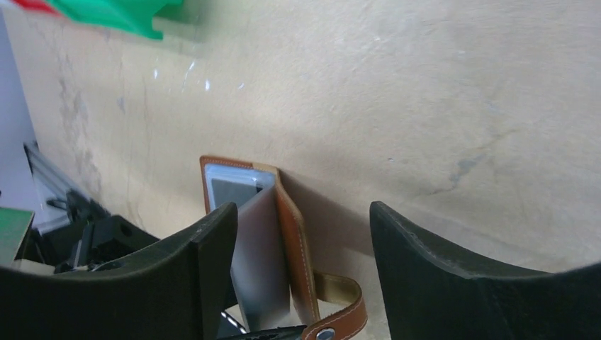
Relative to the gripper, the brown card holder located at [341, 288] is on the right.
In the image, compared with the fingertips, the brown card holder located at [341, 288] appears lower.
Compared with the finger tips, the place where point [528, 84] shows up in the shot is higher.
